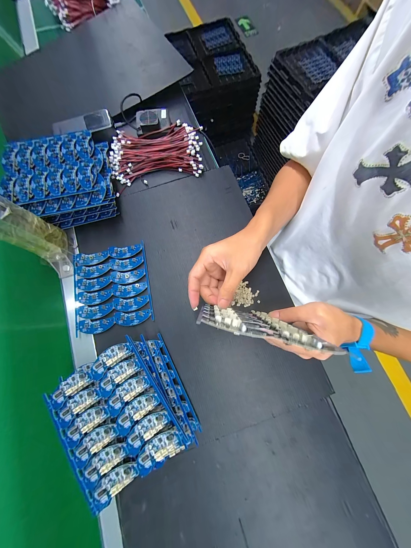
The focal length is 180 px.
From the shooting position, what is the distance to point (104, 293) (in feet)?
1.097

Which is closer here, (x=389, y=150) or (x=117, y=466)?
(x=389, y=150)

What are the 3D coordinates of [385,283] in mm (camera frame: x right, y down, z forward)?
(267, 14, 264)

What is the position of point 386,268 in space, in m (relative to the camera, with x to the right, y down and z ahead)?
(0.253, -0.007, 0.251)

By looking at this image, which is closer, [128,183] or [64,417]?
[64,417]

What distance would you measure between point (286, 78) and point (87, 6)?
0.755 m

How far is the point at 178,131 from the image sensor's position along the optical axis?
1.321 feet

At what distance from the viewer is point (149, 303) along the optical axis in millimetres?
329

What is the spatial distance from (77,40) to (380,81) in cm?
77.7

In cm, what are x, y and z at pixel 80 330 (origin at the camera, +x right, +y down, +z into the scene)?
(-22.2, 10.0, 31.5)

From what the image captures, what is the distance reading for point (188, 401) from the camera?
0.283 meters

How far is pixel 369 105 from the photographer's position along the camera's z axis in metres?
0.186

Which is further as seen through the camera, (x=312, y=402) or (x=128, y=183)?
(x=128, y=183)

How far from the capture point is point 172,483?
268 millimetres

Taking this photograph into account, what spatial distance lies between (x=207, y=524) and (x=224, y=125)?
1.562 meters

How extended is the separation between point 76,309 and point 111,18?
2.641ft

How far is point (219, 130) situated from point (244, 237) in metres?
1.244

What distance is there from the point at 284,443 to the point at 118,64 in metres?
0.890

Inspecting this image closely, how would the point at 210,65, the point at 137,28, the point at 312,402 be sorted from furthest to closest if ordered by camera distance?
1. the point at 210,65
2. the point at 137,28
3. the point at 312,402

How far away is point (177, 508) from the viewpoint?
0.858 feet

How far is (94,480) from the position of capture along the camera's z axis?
0.222m

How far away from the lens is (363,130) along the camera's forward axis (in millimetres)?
201

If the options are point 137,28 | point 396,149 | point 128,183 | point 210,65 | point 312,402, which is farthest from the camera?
point 210,65
